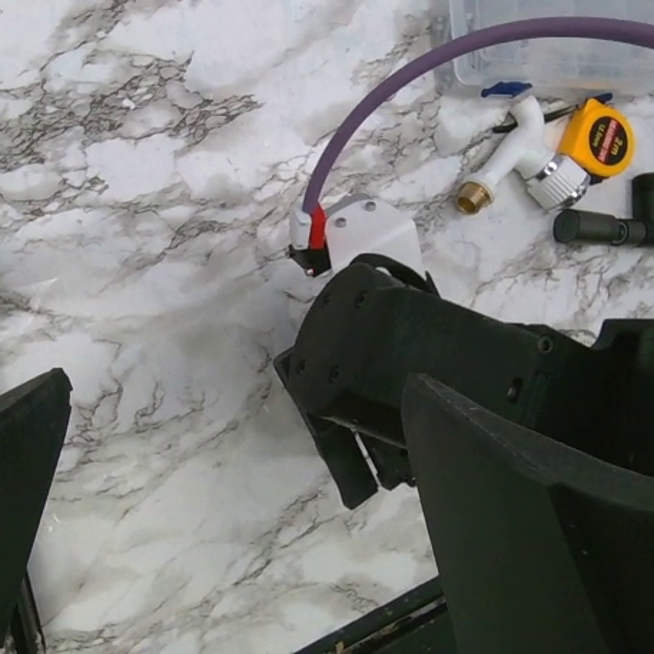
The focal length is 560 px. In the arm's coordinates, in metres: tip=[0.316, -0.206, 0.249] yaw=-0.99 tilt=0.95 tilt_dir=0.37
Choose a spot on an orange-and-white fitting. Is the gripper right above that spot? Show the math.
Orange-and-white fitting: at (528, 146)
Going straight down, the gripper lands at: (150, 361)
Error right in the image: about 0.280 m
Error up in the image: about 0.161 m
Image right, in the arm's axes = (cos(yaw), sin(yaw)) = (cos(-0.99), sin(-0.99)) = (0.549, -0.836)
Image up, in the arm's axes = (-sin(yaw), cos(yaw)) = (0.836, 0.549)
Move = error right * image right + error up * image up = 0.280 * (0.549, -0.836) + 0.161 * (0.836, 0.549) = (0.288, -0.146) m
Target = tip + move = (0.316, -0.206) + (0.288, -0.146) = (0.604, -0.352) m
Length of the move = sqrt(0.288^2 + (-0.146)^2) = 0.323 m
Lined up (within 0.02 m)? 0.323 >= 0.02, so no
